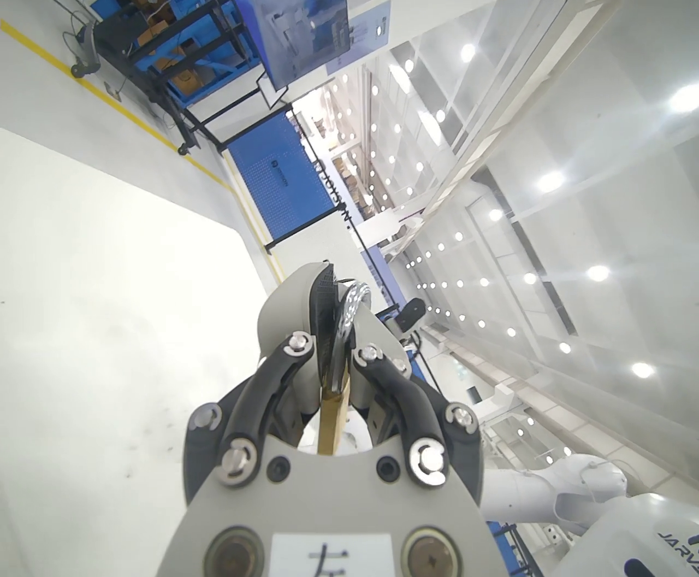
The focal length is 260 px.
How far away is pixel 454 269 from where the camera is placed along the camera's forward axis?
21.197ft

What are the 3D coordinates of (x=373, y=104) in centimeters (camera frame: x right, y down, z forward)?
(70.0, -381.5, 527.1)

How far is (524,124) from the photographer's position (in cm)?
358.7

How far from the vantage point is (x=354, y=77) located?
4850mm

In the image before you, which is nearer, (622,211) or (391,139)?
(622,211)

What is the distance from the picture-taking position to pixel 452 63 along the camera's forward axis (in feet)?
12.08

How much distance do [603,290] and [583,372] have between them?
1.63 metres

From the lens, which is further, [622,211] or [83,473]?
[622,211]

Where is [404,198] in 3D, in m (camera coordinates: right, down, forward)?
(1.564, -2.172, 6.249)

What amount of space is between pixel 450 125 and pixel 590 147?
7.023ft

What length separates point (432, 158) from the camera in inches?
194.63

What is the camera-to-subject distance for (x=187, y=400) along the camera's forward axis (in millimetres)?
322

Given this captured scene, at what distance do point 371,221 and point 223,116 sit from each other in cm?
353.9

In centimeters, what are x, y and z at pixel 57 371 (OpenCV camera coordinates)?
(-24.0, 7.0, 20.4)

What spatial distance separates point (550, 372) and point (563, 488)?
19.237 ft

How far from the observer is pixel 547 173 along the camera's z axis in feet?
11.74

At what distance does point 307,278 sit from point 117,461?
263 mm

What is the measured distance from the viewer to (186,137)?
2.21 metres

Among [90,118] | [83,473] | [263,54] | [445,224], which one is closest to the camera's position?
[83,473]

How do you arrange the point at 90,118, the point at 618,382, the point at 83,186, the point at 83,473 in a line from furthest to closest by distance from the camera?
the point at 618,382, the point at 90,118, the point at 83,186, the point at 83,473

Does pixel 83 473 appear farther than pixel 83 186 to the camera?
No

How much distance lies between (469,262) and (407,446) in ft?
21.49

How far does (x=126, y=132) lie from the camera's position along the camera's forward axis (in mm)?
1591
